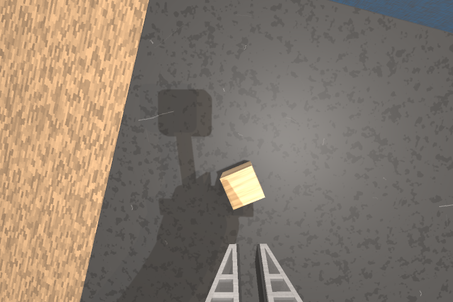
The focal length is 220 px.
Moving straight along its axis, the tool tip reaches the level of the cube near (241,185) after 11 centimeters.
Compared with the jaws, pixel (401,299) is off to the right.
The along-axis distance from the fingertips to pixel (401,299) works out to 6 centimeters.
Distance from the fingertips to pixel (241,78): 19 centimeters.
The left-right offset of pixel (165,214) with respect to the end effector is 8 centimeters left.
